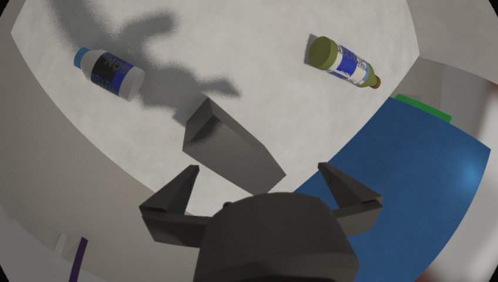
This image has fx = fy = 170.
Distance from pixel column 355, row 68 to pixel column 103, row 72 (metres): 0.36 meters
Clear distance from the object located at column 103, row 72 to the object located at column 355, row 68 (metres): 0.25 meters
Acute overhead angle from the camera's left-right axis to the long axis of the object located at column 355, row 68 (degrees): 13°
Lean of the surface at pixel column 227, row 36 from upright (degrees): 90°
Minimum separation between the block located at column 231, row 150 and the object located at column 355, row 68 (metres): 0.15 meters
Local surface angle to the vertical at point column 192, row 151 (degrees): 90°
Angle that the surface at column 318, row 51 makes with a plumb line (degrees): 0°
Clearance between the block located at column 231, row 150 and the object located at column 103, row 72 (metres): 0.09 meters
